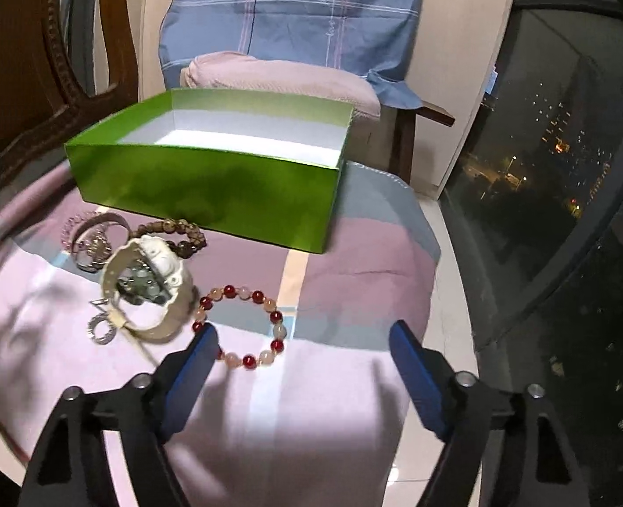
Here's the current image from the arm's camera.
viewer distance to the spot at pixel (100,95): 9 inches.
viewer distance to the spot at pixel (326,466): 4 inches.
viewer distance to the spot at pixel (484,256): 31 inches.
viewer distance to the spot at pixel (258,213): 7 inches.
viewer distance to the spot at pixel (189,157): 6 inches.
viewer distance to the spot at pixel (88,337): 5 inches.
